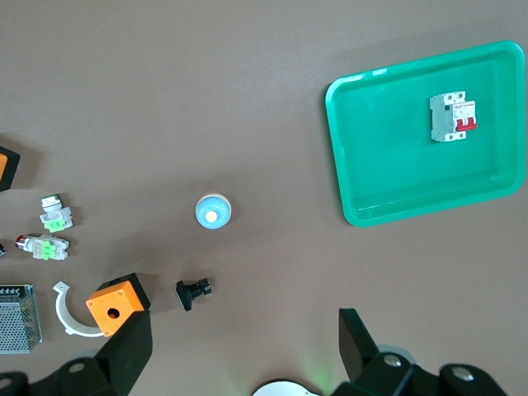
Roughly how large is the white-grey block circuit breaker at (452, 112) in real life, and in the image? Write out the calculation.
Actual span: about 7.6 cm
Endpoints: (450, 93), (455, 139)
Apparent span = sqrt((455 - 450)^2 + (139 - 93)^2) = 46 px
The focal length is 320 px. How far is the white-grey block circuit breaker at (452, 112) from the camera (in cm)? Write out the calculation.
Distance from the camera = focal length * actual span / apparent span = 320 * 7.6 / 46 = 52.9 cm
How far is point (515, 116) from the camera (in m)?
0.545
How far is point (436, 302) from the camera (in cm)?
65.5
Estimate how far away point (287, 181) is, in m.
0.582
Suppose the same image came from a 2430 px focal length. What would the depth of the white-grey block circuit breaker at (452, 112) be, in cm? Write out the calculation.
Distance from the camera = focal length * actual span / apparent span = 2430 * 7.6 / 46 = 401.5 cm
